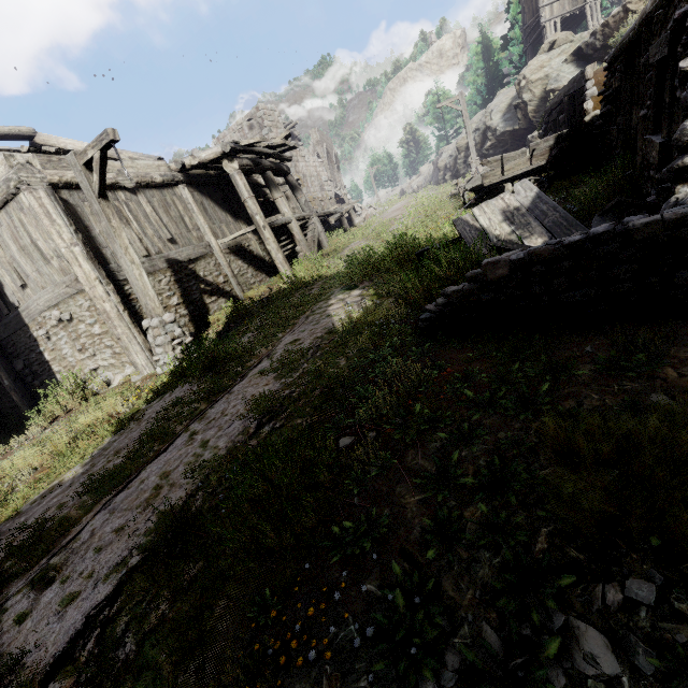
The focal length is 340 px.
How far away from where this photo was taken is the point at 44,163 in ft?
27.0

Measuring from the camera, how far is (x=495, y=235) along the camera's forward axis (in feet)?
19.7

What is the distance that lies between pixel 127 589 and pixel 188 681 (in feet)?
2.89

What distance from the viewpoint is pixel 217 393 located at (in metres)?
5.43

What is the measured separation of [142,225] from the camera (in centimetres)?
1009

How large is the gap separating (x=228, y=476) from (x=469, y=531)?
2092 mm

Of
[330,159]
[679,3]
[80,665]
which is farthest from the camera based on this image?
[330,159]

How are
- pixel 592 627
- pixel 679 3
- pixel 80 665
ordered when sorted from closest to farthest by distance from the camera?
1. pixel 592 627
2. pixel 80 665
3. pixel 679 3

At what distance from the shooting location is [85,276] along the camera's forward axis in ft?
26.3

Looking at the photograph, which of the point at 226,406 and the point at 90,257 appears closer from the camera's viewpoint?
the point at 226,406

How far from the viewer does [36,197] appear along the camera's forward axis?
770 cm

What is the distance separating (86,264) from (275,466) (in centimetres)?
807

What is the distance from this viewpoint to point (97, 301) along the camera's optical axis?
26.8 ft

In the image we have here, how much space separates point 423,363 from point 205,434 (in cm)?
281

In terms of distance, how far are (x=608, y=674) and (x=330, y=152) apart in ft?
141

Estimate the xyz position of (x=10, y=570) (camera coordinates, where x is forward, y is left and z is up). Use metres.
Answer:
(3.33, 3.23, -2.19)

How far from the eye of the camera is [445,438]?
113 inches

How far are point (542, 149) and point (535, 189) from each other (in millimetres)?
5838

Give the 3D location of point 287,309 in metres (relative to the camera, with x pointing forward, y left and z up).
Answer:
(8.48, 1.39, 0.86)

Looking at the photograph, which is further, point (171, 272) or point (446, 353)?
point (171, 272)

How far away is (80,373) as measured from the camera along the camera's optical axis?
354 inches

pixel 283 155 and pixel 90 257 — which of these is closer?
pixel 90 257

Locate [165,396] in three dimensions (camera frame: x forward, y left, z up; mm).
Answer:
(6141, 3195, -931)
